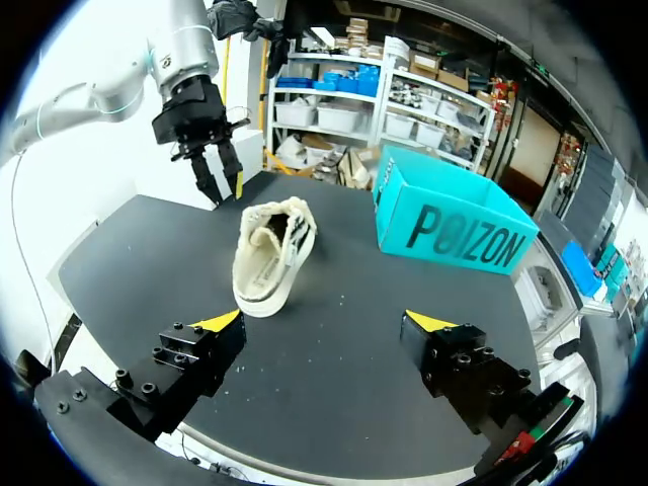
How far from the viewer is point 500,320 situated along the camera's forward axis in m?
0.308

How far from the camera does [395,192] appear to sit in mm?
371

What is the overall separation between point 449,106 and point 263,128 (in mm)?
2074

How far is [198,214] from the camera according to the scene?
46.3 cm

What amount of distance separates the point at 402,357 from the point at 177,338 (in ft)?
0.955

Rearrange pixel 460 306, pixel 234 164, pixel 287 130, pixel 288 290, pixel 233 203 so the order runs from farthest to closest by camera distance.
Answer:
pixel 287 130 > pixel 233 203 > pixel 460 306 > pixel 288 290 > pixel 234 164

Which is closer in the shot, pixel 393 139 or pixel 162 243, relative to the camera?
pixel 162 243

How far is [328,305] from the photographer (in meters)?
0.322

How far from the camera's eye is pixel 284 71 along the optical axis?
1926mm

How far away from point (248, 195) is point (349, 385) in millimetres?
509

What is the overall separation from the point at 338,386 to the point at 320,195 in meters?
0.479

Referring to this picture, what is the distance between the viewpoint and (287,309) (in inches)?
12.09

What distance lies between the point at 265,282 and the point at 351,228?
0.250m

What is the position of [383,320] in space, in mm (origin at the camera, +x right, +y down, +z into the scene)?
(90, 123, 308)

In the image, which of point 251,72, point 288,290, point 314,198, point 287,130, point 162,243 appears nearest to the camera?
point 288,290

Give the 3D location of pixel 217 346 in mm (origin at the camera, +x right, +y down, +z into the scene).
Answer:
(-45, 44, 72)

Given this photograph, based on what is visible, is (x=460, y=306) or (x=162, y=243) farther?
(x=162, y=243)

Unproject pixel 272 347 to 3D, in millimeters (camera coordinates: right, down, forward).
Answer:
(-70, 143, 256)

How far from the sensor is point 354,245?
441 millimetres

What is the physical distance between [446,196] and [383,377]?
30.8cm

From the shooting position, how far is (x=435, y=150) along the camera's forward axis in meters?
1.840

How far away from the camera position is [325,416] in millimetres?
191

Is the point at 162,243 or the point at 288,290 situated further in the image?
the point at 162,243
